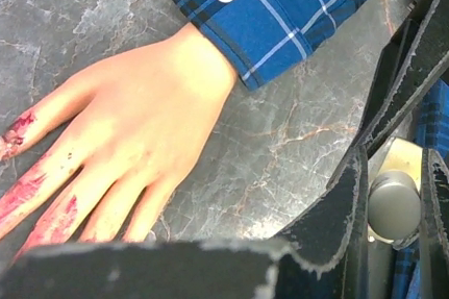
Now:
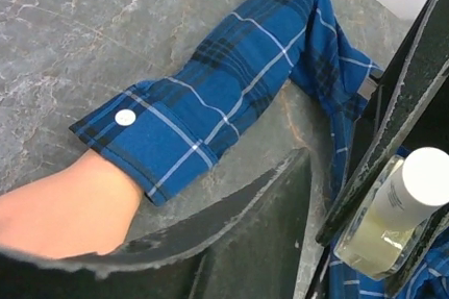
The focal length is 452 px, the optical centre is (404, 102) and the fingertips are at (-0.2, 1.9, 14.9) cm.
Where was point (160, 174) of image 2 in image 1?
[255, 59]
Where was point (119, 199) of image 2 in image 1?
[215, 78]
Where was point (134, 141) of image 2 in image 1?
[233, 20]
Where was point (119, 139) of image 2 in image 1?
[218, 16]
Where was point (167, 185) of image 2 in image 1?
[260, 72]
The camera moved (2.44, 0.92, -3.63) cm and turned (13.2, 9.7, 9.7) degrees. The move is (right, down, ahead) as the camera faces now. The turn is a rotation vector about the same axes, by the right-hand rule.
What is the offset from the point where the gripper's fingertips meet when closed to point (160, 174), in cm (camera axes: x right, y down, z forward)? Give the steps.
In image 1: (255, 59)
Lens distortion: small
Without the rotation = (255, 59) rotated by (-13.2, -9.7, -9.7) degrees = (165, 199)
Parallax in y = 199 − 174 = 25 px
Pixels from centre = 199 − 102 = 97 px
Depth = (focal length × move down − pixels from centre × move ahead) ÷ parallax = (452 × 0.92 − 97 × (-3.63)) ÷ 25 = (415.84 − (-352.11)) ÷ 25 = 767.95 ÷ 25 = 30.7 cm
Right of the camera ≈ -16.7 cm
Down from the camera ≈ 5.0 cm
From the fingertips = (right, down, depth) − fingertips = (-16.7, 5.0, 30.7) − (-0.2, 1.9, 14.9) = (-16.5, 3.1, 15.8) cm
Between the fingers? no
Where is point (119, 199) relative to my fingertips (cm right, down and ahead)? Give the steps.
In image 1: (215, 78)
Lens distortion: small
Without the rotation = (215, 78) rotated by (-13.2, -9.7, -9.7) degrees = (119, 229)
Parallax in y = 229 − 199 = 30 px
Pixels from centre = 229 − 102 = 127 px
Depth = (focal length × move down − pixels from centre × move ahead) ÷ parallax = (452 × 0.92 − 127 × (-3.63)) ÷ 30 = (415.84 − (-461.01)) ÷ 30 = 876.85 ÷ 30 = 29.2 cm
Right of the camera ≈ -18.6 cm
Down from the camera ≈ 6.4 cm
From the fingertips = (right, down, depth) − fingertips = (-18.6, 6.4, 29.2) − (-0.2, 1.9, 14.9) = (-18.4, 4.5, 14.3) cm
Between the fingers? no
